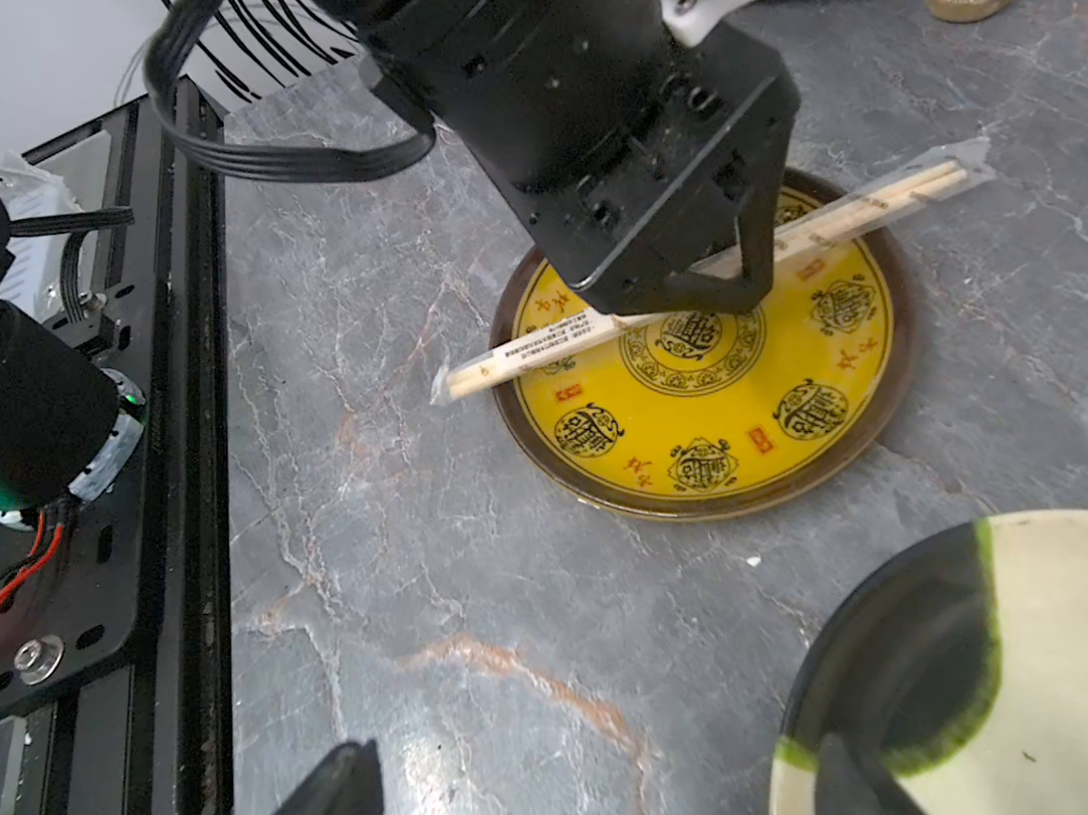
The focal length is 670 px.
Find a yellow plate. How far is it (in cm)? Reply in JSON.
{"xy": [723, 410], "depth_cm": 23.0}
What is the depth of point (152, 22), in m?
0.459
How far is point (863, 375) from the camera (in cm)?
22.0
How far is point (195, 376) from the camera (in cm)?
31.0
